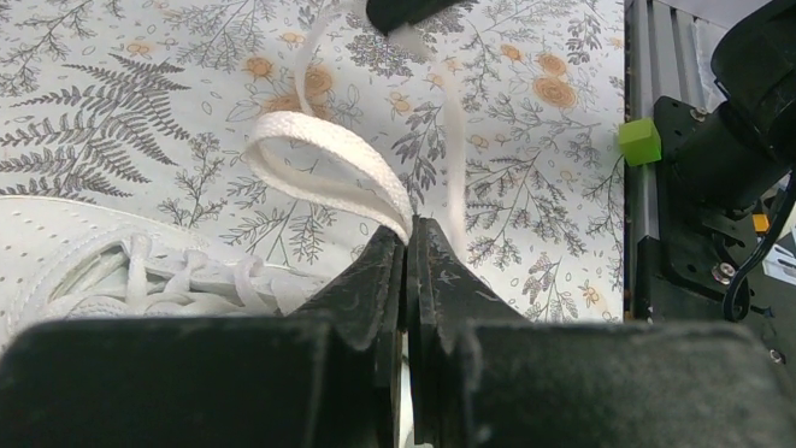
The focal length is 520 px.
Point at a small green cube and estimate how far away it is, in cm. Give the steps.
Location: (640, 141)
Opposite edges: (634, 120), (644, 163)
Size in the image = sqrt((644 - 634)**2 + (163 - 120)**2) = 44 px
Physical size ~ 3.5 cm
Distance from the camera = focal length * physical size / size in the image = 520 * 3.5 / 44 = 41.4 cm
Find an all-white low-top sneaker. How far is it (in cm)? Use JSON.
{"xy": [22, 261], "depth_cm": 18.1}
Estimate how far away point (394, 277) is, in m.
0.096
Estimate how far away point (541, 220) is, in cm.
34.2
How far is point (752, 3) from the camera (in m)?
0.600
